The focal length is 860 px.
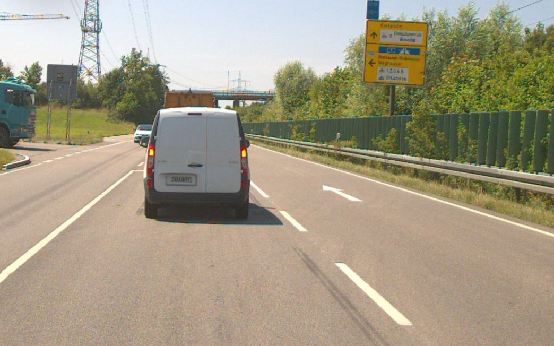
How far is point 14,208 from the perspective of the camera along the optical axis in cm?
1522

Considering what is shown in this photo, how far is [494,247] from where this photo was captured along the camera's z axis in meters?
11.6

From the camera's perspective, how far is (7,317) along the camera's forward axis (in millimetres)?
6853

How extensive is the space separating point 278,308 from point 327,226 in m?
6.09

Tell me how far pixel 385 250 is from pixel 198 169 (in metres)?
3.86

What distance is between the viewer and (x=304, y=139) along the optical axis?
50591 mm

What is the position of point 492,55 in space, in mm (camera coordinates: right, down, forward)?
(7757, -4052, 31543)

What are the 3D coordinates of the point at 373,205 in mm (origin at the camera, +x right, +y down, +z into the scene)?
(1918, 611, 17483)

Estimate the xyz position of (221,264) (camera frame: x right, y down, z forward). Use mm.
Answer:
(-619, 951, 9457)

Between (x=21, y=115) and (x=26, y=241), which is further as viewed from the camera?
(x=21, y=115)

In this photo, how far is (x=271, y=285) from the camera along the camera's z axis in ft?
27.7

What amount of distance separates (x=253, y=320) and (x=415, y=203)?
450 inches

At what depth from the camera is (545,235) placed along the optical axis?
43.1 feet

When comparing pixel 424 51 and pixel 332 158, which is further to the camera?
pixel 332 158

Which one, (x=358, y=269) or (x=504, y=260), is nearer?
(x=358, y=269)

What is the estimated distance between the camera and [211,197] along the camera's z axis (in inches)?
534

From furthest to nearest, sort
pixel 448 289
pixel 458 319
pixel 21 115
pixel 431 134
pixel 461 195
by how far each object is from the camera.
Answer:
pixel 21 115 > pixel 431 134 > pixel 461 195 > pixel 448 289 > pixel 458 319

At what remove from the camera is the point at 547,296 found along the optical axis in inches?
327

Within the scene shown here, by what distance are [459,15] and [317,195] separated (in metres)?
17.9

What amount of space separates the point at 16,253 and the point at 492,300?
17.4 ft

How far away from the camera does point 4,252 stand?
993 cm

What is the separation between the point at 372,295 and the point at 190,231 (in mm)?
4878

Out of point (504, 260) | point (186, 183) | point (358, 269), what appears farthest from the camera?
point (186, 183)
